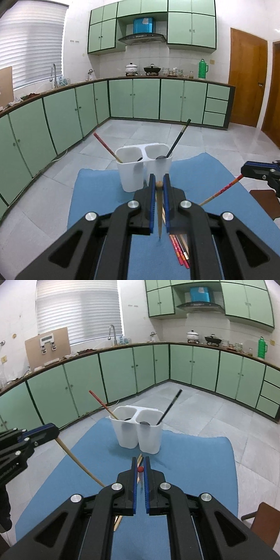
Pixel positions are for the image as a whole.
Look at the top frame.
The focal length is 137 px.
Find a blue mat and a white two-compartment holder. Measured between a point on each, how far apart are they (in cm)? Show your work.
Blue mat: pixel (105, 198), depth ~ 36.4 cm
White two-compartment holder: pixel (143, 164), depth ~ 34.9 cm
Difference in the image plane ~ 16.4 cm
Depth difference = 36.4 - 34.9 = 1.5 cm
Straight-line distance = sqrt(difference in the image plane**2 + depth difference**2) = sqrt(16.4**2 + 1.5**2) = 16.5 cm
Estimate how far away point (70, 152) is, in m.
1.454
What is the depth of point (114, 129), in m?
2.069
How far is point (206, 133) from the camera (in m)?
2.040
